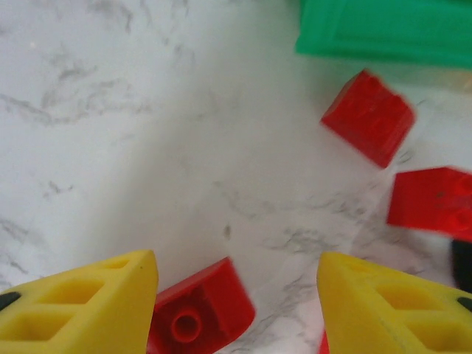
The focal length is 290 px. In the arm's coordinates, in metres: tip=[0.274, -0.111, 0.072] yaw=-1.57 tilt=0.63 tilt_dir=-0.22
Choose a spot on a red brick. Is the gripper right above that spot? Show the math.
Red brick: pixel (199, 310)
Spot straight below the gripper: (219, 241)
Offset right in the image ≈ -0.010 m
Offset up in the image ≈ -0.029 m
Image right, in the arm's axes = (cos(yaw), sin(yaw)) = (cos(-1.57), sin(-1.57)) = (0.001, -1.000)
Image up, in the arm's axes = (-sin(yaw), cos(yaw)) = (1.000, 0.001)
Move = offset right × image right + offset up × image up = -0.010 × (0.001, -1.000) + (-0.029) × (1.000, 0.001) = (-0.029, 0.010) m
Goal = tip + move = (0.274, -0.111) + (-0.029, 0.010) = (0.245, -0.101) m
Length of the move = √((-0.029)² + 0.010²) = 0.031 m
Lined up (within 0.02 m)? 0.031 ≥ 0.02, so no
